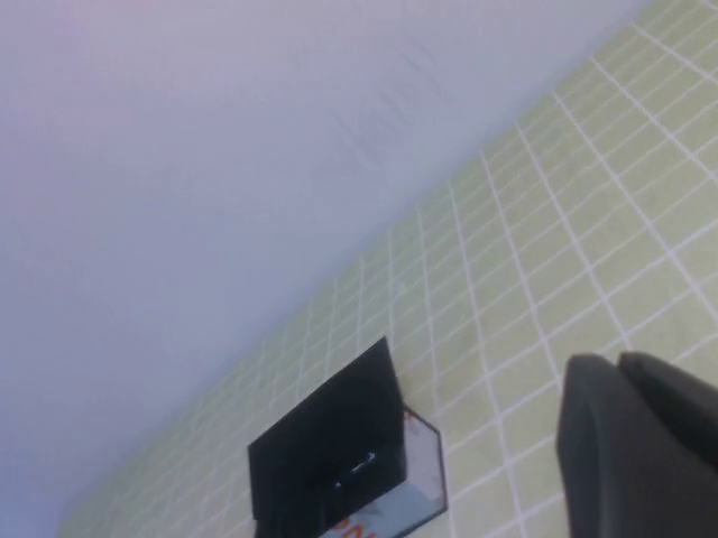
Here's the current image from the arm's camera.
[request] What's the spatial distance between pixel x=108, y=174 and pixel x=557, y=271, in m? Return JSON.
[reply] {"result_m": 0.531}
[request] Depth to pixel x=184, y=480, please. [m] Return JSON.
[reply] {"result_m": 0.787}
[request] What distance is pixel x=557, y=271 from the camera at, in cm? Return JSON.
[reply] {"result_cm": 50.1}
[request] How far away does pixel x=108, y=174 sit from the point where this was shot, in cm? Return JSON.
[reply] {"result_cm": 78.6}
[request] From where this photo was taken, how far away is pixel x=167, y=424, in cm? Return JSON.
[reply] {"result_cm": 96.6}
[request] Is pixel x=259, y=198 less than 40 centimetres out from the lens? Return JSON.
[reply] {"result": false}
